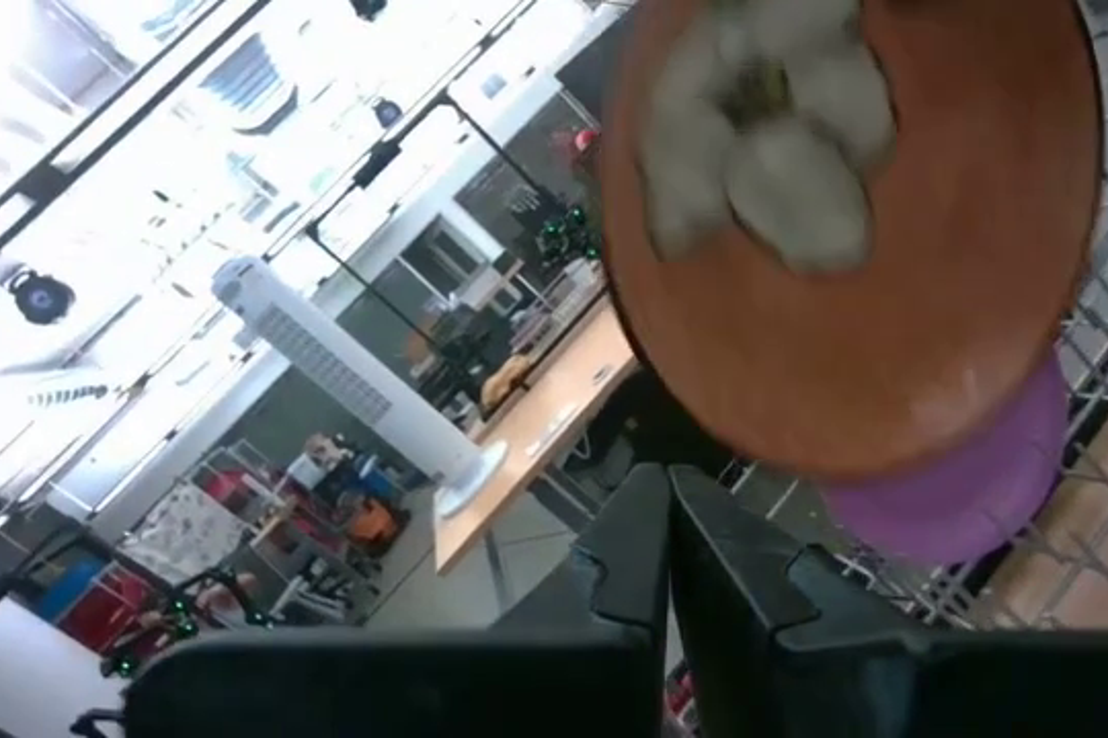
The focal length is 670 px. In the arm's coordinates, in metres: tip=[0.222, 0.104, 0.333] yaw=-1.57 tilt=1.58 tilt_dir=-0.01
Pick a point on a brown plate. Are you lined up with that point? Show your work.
Brown plate: pixel (846, 226)
Where the gripper would land if lowered straight down: below the image
Offset right in the image ≈ 0.072 m
Offset up in the image ≈ 0.136 m
Image right, in the arm's axes = (cos(yaw), sin(yaw)) = (cos(-1.57), sin(-1.57)) = (0.001, -1.000)
Image up, in the arm's axes = (-sin(yaw), cos(yaw)) = (1.000, 0.001)
Move = offset right × image right + offset up × image up = 0.072 × (0.001, -1.000) + 0.136 × (1.000, 0.001) = (0.136, -0.072) m
Goal = tip + move = (0.222, 0.104) + (0.136, -0.072) = (0.358, 0.032) m
Distance to move = √(0.136² + (-0.072)²) = 0.154 m
Lined up (within 0.02 m)? 0.154 ≥ 0.02, so no
